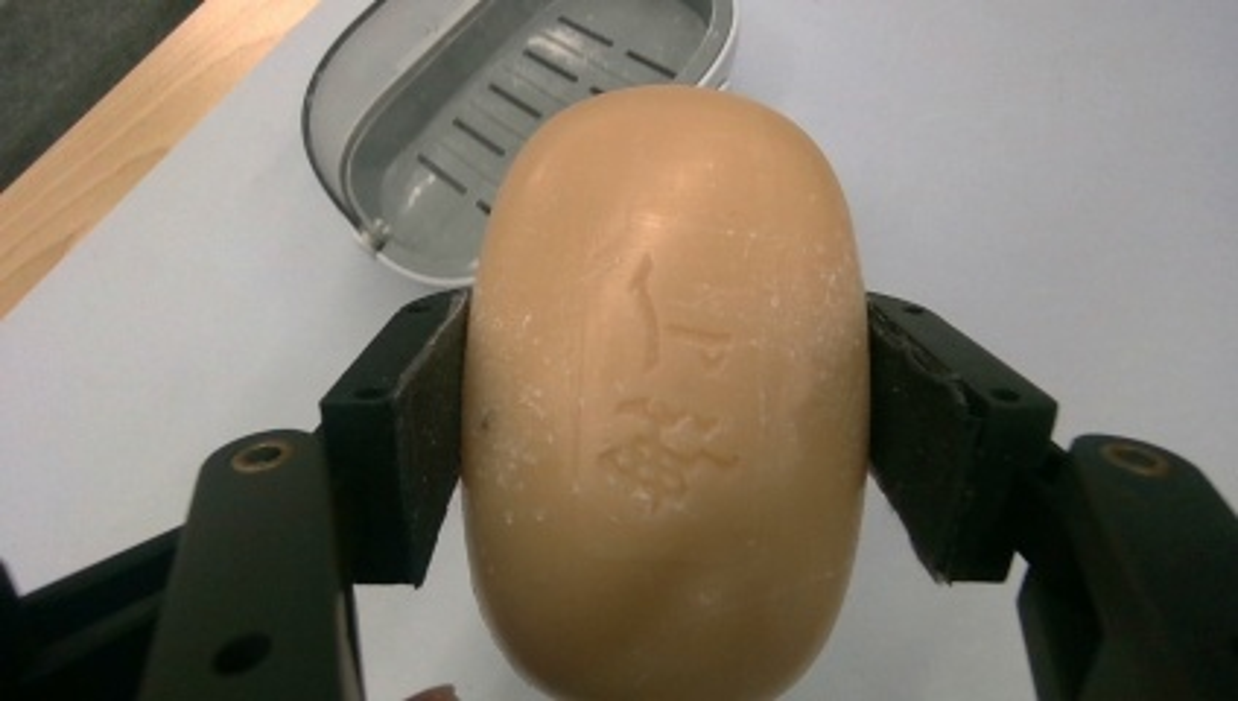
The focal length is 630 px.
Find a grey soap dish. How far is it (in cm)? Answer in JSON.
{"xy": [445, 77], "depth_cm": 20.3}
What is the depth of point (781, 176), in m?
0.09
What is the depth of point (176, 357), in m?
0.22
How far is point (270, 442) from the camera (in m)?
0.07
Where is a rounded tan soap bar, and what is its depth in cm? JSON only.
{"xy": [667, 357], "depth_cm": 8.1}
